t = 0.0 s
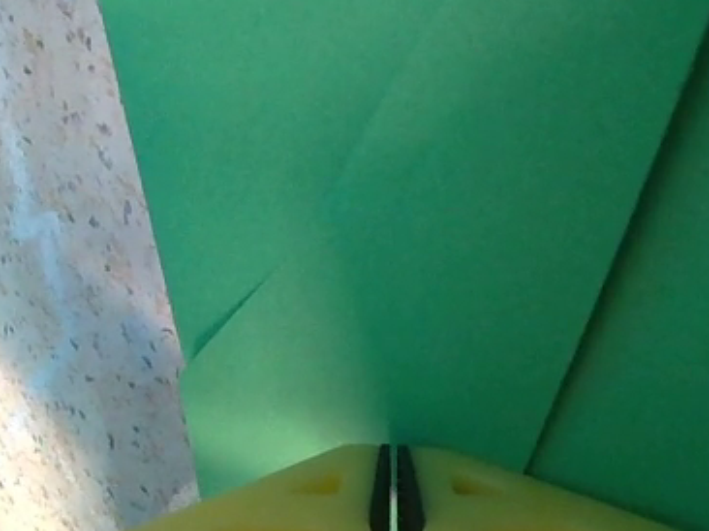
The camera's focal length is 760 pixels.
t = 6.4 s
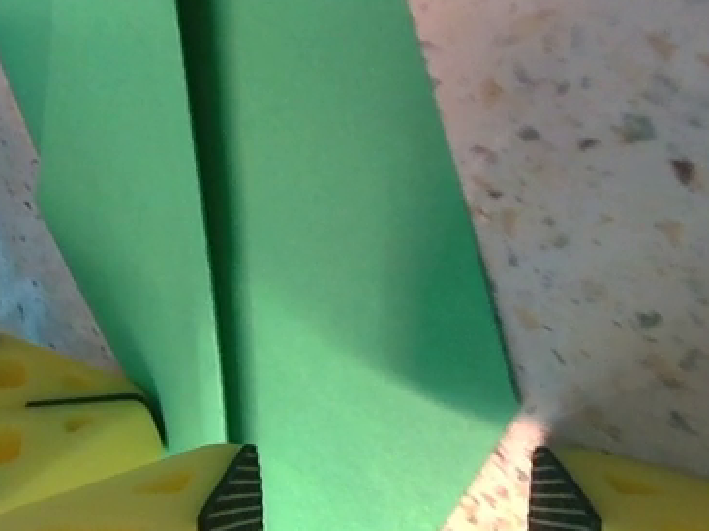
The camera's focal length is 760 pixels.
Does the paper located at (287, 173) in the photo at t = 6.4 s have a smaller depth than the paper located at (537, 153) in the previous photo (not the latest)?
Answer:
no
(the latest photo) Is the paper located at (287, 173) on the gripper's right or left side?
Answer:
left
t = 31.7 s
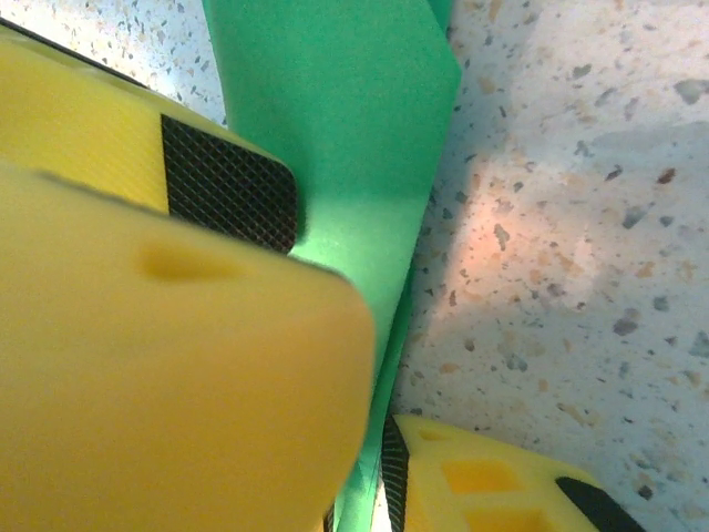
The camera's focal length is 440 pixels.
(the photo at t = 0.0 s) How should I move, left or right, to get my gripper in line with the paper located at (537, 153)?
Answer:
right
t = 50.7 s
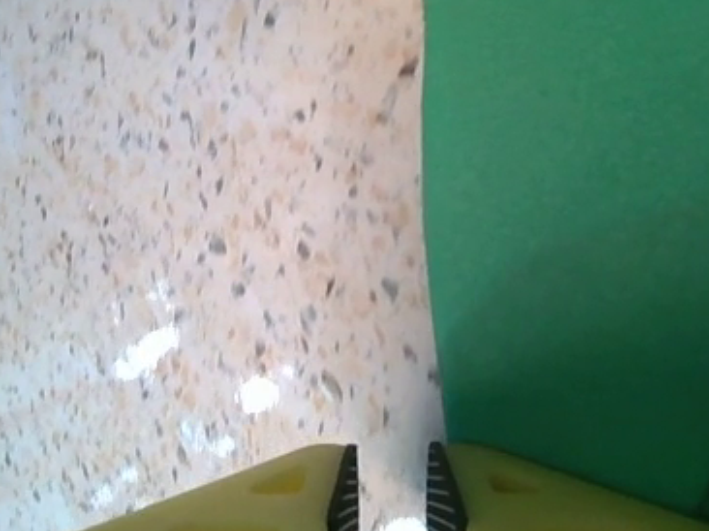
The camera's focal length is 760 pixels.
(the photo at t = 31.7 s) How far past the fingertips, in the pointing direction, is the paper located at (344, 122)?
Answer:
1.2 centimetres
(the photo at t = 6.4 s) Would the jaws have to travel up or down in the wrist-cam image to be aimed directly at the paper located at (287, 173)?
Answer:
up
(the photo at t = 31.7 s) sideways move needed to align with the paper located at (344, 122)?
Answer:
left 0.4 centimetres
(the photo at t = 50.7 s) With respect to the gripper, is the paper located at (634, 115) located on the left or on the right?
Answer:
right
